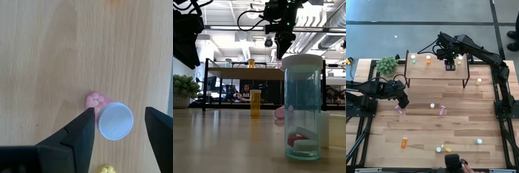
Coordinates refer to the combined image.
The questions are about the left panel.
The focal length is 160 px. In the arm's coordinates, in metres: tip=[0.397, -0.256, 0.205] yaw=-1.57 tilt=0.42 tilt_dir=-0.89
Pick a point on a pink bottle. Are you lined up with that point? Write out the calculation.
Pink bottle: at (115, 119)
Spot straight below the gripper: (122, 112)
Error right in the image ≈ -0.005 m
Error up in the image ≈ -0.004 m
Image right, in the arm's axes = (cos(yaw), sin(yaw)) = (cos(-1.57), sin(-1.57)) = (0.001, -1.000)
Image up, in the arm's axes = (-sin(yaw), cos(yaw)) = (1.000, 0.001)
Move = error right · image right + error up · image up = -0.005 · (0.001, -1.000) + (-0.004) · (1.000, 0.001) = (-0.004, 0.005) m
New position = tip + move = (0.397, -0.256) + (-0.004, 0.005) = (0.393, -0.251) m
Length of the move = √((-0.004)² + 0.005²) = 0.006 m
Lined up (within 0.02 m)? 0.006 < 0.02, so yes
